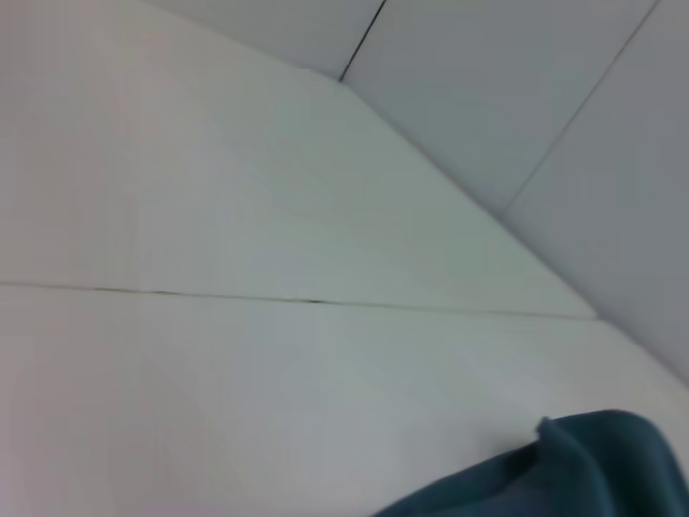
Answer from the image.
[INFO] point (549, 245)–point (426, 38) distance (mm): 367
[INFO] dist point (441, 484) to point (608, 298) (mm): 520
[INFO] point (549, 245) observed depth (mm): 838
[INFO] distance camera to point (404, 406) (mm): 385
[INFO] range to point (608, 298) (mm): 782
